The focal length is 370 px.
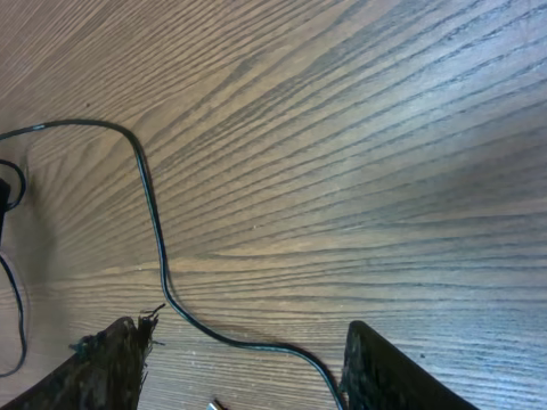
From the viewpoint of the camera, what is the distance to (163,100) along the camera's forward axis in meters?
0.27

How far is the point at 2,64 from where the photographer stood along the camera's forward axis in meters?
0.37

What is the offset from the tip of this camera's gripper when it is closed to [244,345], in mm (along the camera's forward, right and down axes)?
(187, -16, 73)

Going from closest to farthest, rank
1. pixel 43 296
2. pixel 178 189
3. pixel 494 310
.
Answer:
pixel 494 310
pixel 178 189
pixel 43 296

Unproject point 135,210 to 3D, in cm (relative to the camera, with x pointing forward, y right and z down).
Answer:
(31.3, -12.0, 0.4)

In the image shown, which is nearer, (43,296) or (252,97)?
(252,97)

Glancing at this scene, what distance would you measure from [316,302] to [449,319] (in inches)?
3.06

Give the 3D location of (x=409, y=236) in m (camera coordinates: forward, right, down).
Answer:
(0.208, 0.074, 0.017)

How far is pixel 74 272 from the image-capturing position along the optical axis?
0.38 meters

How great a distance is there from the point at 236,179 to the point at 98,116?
15.1 cm

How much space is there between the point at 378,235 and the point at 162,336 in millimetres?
223

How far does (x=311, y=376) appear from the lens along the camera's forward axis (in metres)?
0.26

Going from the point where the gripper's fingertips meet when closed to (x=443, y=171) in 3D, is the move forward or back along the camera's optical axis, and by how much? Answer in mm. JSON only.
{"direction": "forward", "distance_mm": 98}

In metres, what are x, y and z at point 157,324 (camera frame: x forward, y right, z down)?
(0.330, -0.105, 0.108)

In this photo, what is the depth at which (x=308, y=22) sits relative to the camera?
209mm

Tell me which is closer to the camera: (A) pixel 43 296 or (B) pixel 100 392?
(B) pixel 100 392

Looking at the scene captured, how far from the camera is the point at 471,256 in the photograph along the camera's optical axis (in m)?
0.20

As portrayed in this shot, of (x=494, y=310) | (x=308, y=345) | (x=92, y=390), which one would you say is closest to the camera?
(x=92, y=390)

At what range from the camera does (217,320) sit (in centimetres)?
29.2

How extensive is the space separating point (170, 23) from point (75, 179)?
183 mm

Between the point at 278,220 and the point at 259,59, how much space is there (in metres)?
0.10

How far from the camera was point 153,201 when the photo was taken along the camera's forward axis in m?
0.30

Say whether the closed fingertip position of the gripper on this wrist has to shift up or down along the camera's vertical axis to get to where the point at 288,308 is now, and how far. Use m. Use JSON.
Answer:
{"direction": "down", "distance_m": 0.037}

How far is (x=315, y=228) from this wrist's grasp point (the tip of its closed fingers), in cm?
14.5

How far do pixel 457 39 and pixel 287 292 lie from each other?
0.17 metres

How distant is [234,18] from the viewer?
231mm

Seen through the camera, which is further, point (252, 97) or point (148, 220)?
point (148, 220)
